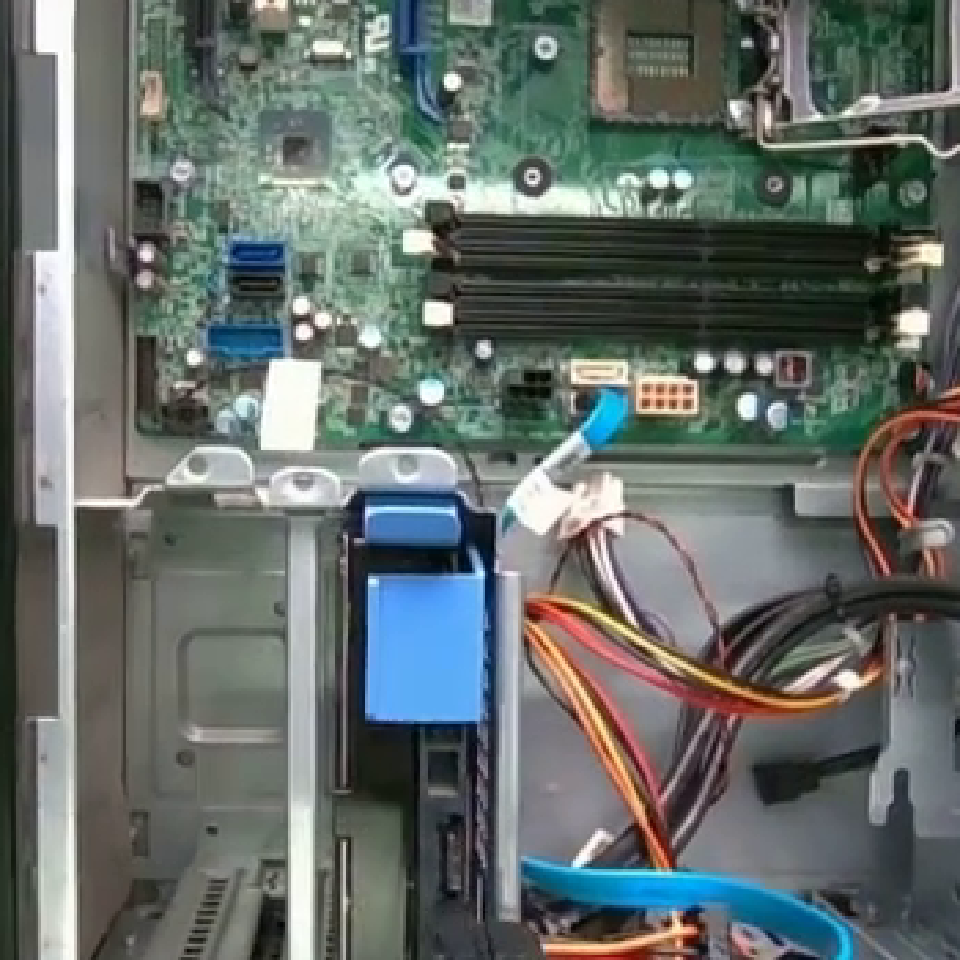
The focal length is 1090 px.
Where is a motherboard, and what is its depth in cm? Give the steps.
Pixel: (453, 165)
Endpoints: (133, 160), (934, 166)
Size in the image = √((934 − 133)² + (166 − 160)²) = 801 px
True size ≈ 24.4 cm
Distance = focal length × true size / size in the image = 1090 × 24.4 / 801 = 33.2 cm
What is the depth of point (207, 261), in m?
0.324
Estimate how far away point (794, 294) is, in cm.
32.8
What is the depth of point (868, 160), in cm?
32.6
